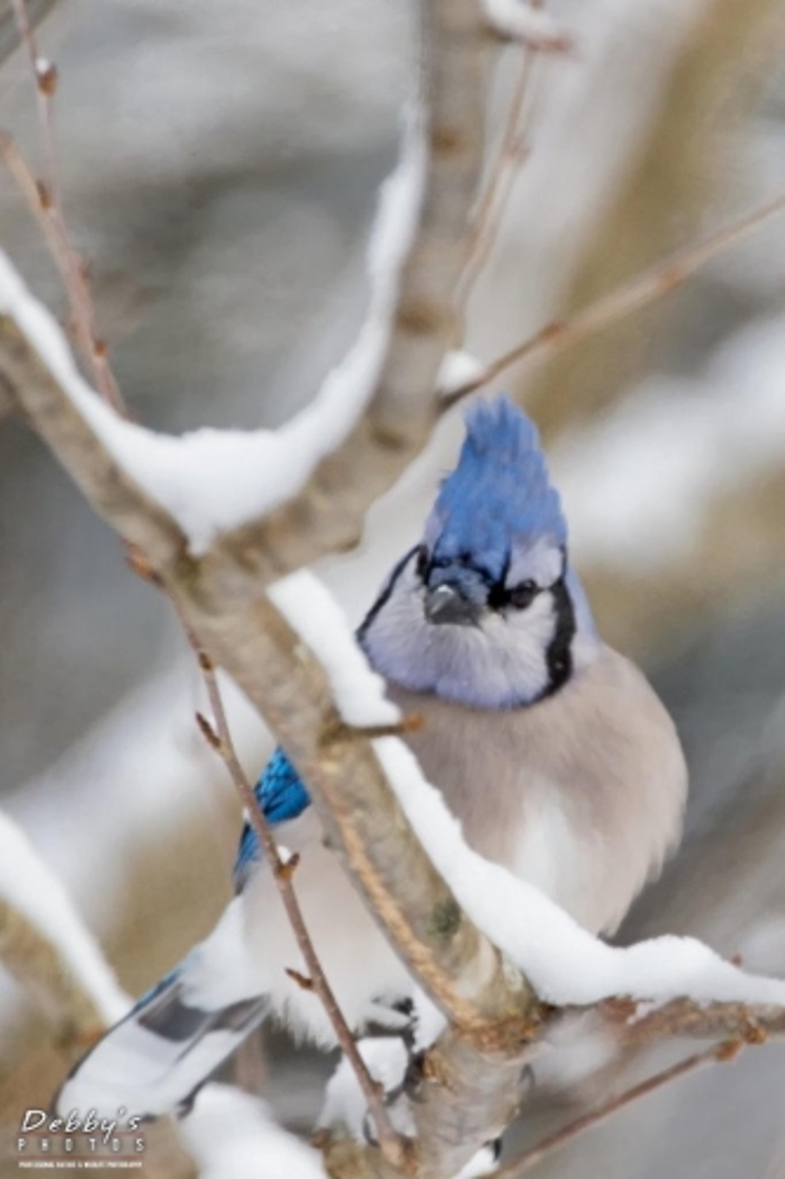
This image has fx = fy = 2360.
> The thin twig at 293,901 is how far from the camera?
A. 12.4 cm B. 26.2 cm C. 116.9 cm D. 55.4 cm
D.
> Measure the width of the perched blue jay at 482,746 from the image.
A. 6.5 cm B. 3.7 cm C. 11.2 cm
C.
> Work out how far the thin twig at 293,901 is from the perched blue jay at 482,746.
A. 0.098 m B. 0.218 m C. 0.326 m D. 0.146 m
D.
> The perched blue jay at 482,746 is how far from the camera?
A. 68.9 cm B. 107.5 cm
A.
